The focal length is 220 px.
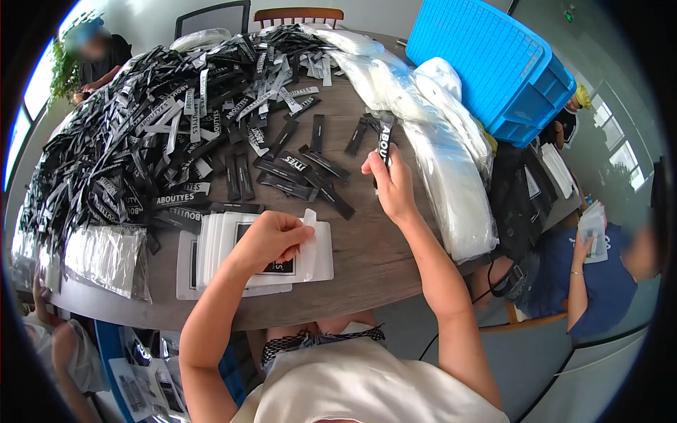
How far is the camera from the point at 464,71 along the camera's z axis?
0.503 metres

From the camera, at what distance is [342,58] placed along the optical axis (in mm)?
535

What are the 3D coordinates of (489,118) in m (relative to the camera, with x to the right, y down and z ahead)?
(0.438, -0.272, 0.473)

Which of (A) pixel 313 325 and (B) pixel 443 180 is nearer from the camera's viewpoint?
(B) pixel 443 180

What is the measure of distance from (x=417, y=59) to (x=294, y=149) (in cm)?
71.7

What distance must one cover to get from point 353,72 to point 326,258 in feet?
1.663

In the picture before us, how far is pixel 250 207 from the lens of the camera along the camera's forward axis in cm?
35.9

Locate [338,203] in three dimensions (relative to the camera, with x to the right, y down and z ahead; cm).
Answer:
(0.0, -1.5, 38.4)

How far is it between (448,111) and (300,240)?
1.461 feet

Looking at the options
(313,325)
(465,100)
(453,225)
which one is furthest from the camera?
(465,100)

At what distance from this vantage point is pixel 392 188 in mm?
289

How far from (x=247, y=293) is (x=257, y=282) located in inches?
1.01

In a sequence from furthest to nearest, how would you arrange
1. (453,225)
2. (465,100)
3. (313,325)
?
(465,100), (313,325), (453,225)

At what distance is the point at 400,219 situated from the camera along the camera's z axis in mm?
303

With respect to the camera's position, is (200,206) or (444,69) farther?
(444,69)

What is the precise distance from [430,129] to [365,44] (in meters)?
0.434

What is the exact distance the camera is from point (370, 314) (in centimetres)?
53.1

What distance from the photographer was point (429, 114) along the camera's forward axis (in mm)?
398

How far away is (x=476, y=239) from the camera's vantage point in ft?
1.072

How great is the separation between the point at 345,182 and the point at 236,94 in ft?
1.236

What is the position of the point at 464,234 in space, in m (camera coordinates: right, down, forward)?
(0.214, 0.038, 0.322)

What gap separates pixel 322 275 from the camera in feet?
1.078

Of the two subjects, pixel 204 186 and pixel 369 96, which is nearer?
pixel 204 186
